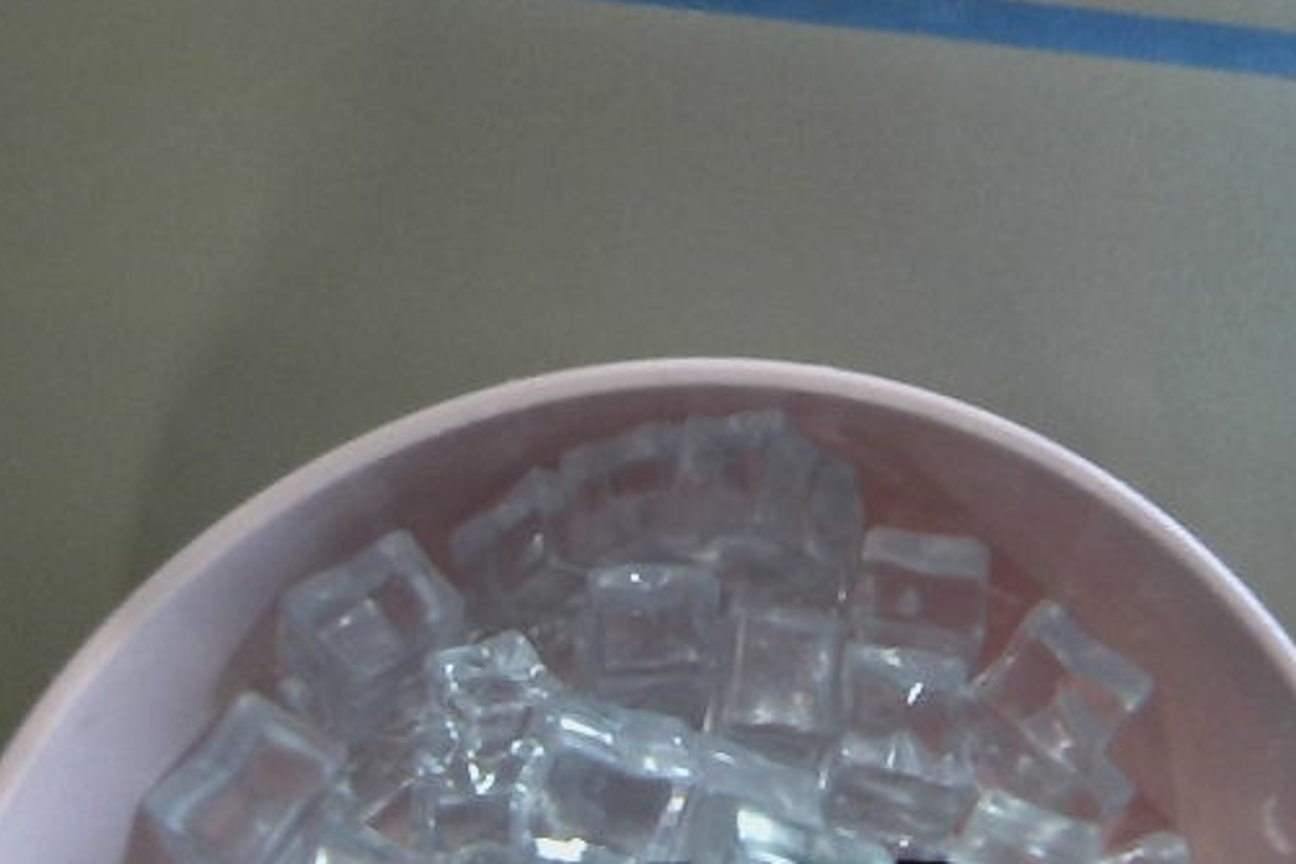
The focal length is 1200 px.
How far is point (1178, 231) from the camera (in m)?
0.262
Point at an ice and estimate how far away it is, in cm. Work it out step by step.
Location: (922, 583)
Edges: (857, 582), (984, 606)
Size in pixels = sqrt((984 - 857)^2 + (606 - 582)^2) = 129 px
True size: about 2.3 cm
Distance from the camera = focal length * true size / size in pixels = 1200 * 2.3 / 129 = 21.4 cm
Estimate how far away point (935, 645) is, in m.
0.203
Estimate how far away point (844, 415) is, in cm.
16.8
